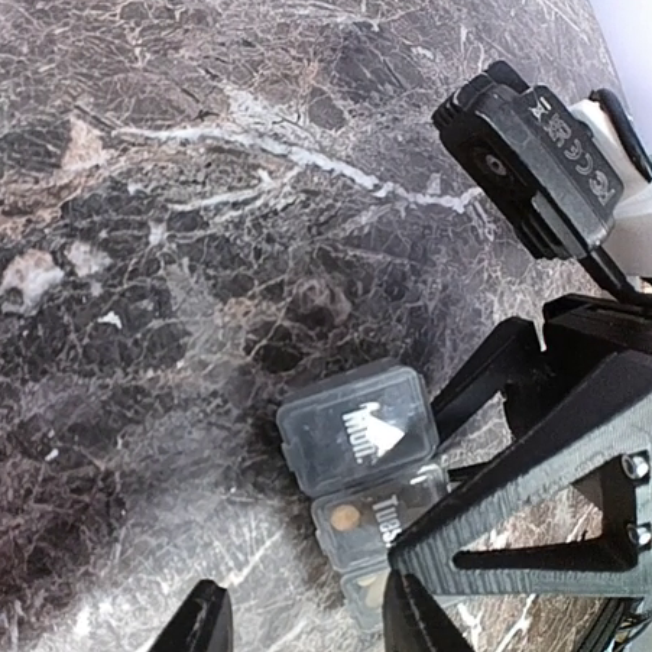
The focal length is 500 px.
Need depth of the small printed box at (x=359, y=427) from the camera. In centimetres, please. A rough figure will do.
12 centimetres from the camera.
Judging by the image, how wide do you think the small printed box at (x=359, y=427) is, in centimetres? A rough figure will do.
My estimate is 4 centimetres.
